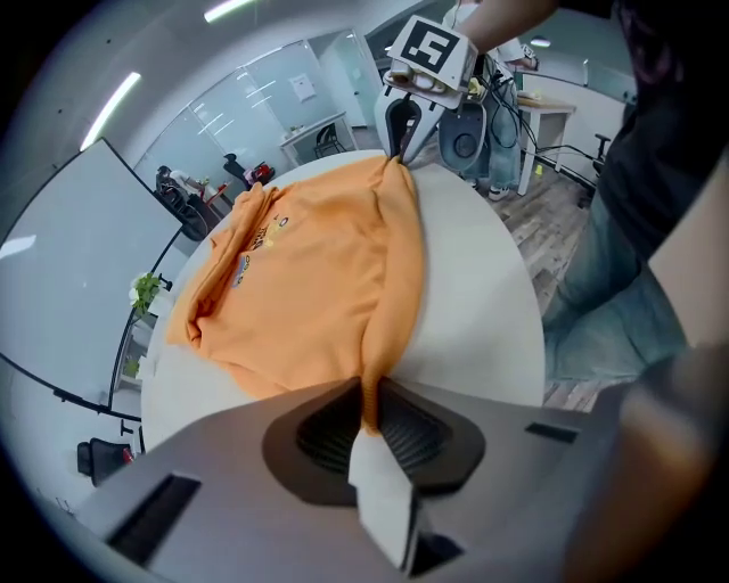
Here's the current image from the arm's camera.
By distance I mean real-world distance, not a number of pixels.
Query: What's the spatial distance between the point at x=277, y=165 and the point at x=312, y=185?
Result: 358.4 centimetres
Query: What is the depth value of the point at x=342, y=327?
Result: 13.2 centimetres
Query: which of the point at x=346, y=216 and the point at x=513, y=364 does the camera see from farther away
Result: The point at x=346, y=216
